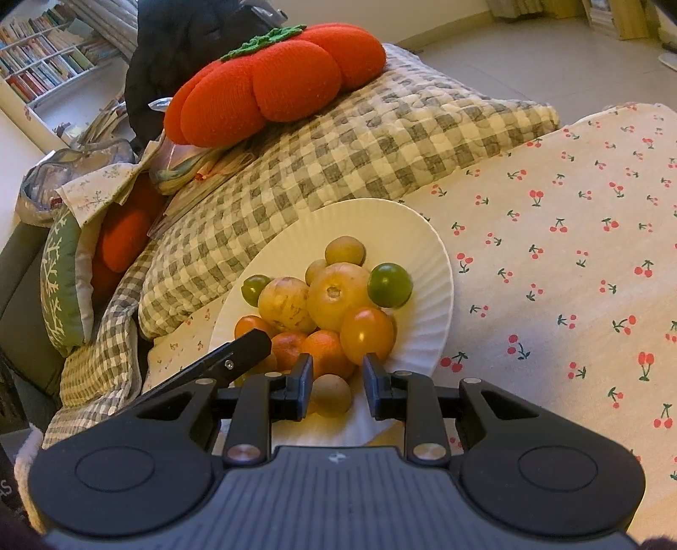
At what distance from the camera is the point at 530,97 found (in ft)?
2.748

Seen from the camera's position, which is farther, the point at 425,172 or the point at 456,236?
the point at 425,172

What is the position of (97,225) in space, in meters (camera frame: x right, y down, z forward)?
(-0.477, -0.124, 0.488)

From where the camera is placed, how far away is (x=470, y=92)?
26.4 centimetres

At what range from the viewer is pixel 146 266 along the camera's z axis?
1.700 ft

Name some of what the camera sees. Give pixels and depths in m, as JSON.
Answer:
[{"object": "white paper plate", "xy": [423, 237], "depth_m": 0.199}, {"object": "small tan fruit", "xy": [331, 394], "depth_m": 0.171}, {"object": "cherry-print cloth", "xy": [571, 254], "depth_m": 0.174}, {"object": "big orange tomato cushion", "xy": [275, 76], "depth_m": 0.316}]

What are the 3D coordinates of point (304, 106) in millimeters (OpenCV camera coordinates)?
(-39, -226, 346)

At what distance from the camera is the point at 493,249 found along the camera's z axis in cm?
21.4

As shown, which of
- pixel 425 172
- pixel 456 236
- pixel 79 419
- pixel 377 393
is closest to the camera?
pixel 377 393

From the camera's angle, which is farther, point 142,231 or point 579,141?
point 142,231

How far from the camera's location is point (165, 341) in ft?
1.354

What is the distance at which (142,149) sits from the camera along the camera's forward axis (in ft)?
2.757

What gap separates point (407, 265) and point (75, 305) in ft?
1.836

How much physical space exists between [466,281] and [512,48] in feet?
5.540

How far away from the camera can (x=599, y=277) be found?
15.4 cm

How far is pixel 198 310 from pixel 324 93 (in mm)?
326

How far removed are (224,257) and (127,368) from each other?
23.9 cm

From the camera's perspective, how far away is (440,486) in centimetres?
4.6
